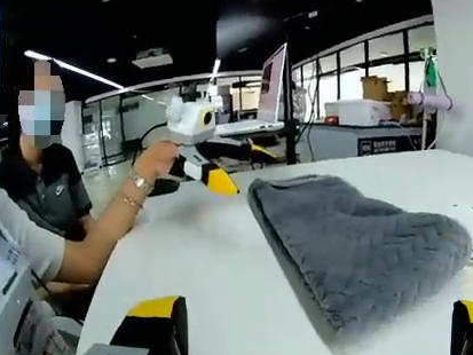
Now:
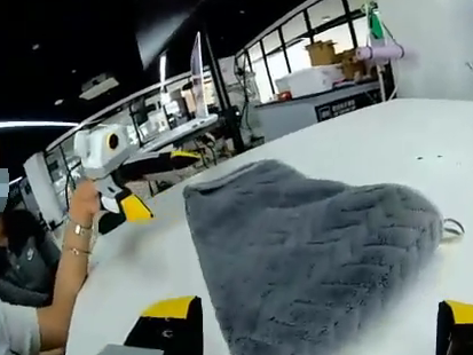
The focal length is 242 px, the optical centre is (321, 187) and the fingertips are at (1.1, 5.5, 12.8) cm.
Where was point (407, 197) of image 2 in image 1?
[453, 225]
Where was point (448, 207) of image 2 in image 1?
out of view
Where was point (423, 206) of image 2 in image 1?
[462, 233]
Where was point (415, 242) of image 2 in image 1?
[454, 254]
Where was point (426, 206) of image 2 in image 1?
[465, 234]
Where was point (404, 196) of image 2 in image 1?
[451, 224]
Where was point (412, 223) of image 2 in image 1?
[455, 242]
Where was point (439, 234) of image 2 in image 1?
[467, 256]
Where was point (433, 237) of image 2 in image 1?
[465, 256]
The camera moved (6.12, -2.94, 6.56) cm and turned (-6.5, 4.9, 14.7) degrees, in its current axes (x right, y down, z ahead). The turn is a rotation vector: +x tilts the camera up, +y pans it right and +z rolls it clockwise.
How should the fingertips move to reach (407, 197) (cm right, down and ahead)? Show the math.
In image 1: (453, 225)
Lens distortion: large, but it mostly cancels out here
Corrected for the turn = (453, 225) rotated by (6.5, -4.9, -14.7) degrees = (429, 166)
Shift in y = 166 - 197 = -31 px
Pixels from centre = 166 - 187 = -21 px
Depth = (focal length × move down - pixels from centre × move ahead) / shift = (242 × (-2.94) - (-21) × 6.56) / (-31) = (-711.48 - (-137.76)) / (-31) = -573.72 / (-31) = 18.5 cm
Right of the camera ≈ 6.9 cm
Down from the camera ≈ 0.8 cm
Offset = (right, down, depth) - fingertips = (6.9, 0.8, 18.5) - (1.1, 5.5, 12.8) = (5.8, -4.7, 5.7) cm
Is that point where the fingertips would close? no
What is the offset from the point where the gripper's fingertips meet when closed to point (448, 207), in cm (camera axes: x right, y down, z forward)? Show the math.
In image 1: out of view, so can't triangulate
Depth ≈ 23.6 cm
Right of the camera ≈ 13.8 cm
Down from the camera ≈ 2.2 cm
Offset = (right, down, depth) - fingertips = (13.8, 2.2, 23.6) - (1.1, 5.5, 12.8) = (12.7, -3.3, 10.8) cm
Is that point where the fingertips would close? no
